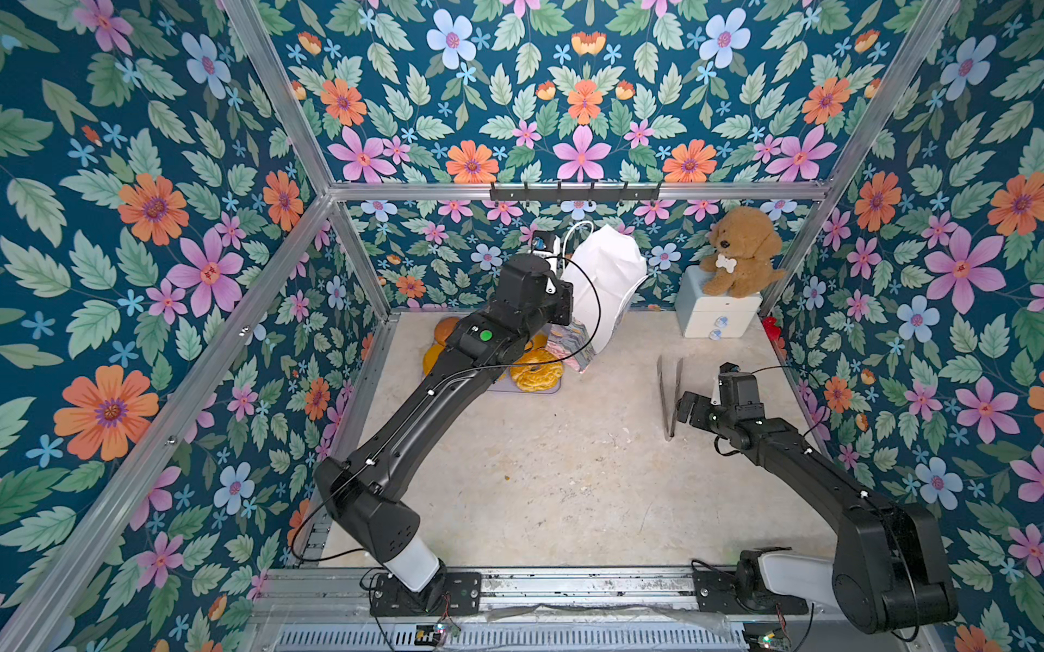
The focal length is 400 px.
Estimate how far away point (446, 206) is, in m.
1.000
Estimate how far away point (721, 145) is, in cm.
88.6
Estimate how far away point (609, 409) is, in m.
1.010
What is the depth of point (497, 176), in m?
0.941
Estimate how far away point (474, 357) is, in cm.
48.7
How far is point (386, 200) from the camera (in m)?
0.984
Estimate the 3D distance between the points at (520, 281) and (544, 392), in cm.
55.5
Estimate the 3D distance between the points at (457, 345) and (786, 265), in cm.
100.7
